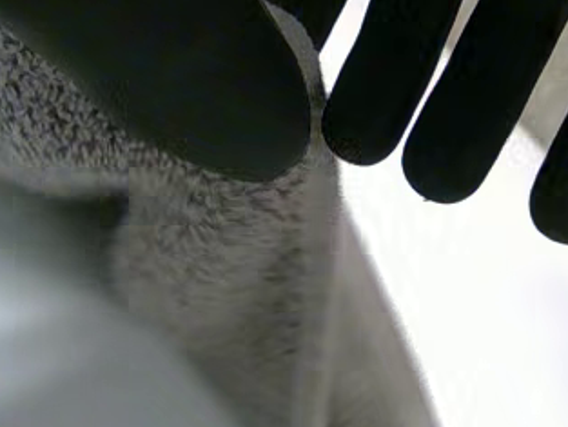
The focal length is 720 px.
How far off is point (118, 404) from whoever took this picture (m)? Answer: Roughly 0.188m from the viewpoint.
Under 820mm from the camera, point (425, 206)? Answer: Yes
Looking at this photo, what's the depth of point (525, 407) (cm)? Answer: About 29.4cm from the camera.
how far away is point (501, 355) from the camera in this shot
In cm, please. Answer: Around 31.3cm.
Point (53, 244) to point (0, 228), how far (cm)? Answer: I'd say 1.5cm.
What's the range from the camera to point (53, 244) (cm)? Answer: Looks like 21.3cm.
